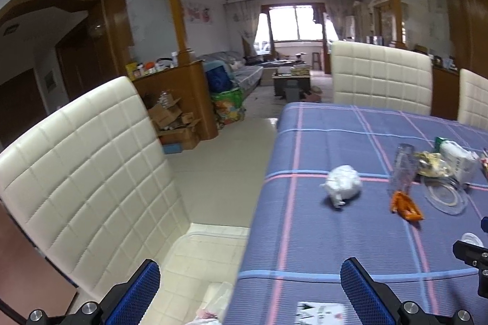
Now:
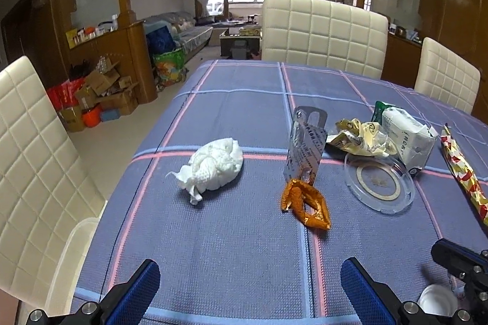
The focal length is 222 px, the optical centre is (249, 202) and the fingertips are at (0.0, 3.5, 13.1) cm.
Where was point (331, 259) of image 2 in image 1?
[425, 240]
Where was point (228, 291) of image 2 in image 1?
[372, 259]
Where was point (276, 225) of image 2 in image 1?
[390, 220]
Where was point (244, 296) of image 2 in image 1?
[382, 262]
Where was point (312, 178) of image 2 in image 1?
[408, 191]
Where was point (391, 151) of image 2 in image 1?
[449, 172]
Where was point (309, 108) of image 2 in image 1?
[403, 144]
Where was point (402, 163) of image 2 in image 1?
[456, 181]
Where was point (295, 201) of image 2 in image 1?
[401, 205]
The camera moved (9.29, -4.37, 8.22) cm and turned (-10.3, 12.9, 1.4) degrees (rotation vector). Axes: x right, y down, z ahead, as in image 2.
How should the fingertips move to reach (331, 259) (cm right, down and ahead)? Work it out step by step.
Same point in image 1: (425, 240)
Lens distortion: too large to triangulate
Depth by eye ≈ 15.9 cm
Right of the camera ≈ 6.3 cm
Down from the camera ≈ 4.5 cm
Offset = (right, down, depth) - fingertips = (6.3, 4.5, 15.9) - (0.0, 3.5, 13.1) = (6.3, 1.0, 2.8) cm
Is that point where the fingertips would close? no
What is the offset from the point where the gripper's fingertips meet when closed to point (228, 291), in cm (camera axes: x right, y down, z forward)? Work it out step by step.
Same point in image 1: (372, 259)
Lens distortion: too large to triangulate
Depth by eye ≈ 14.4 cm
Right of the camera ≈ -1.5 cm
Down from the camera ≈ 6.2 cm
Offset = (right, down, depth) - fingertips = (-1.5, 6.2, 14.4) - (0.0, 3.5, 13.1) = (-1.5, 2.7, 1.3) cm
Is that point where the fingertips would close? no
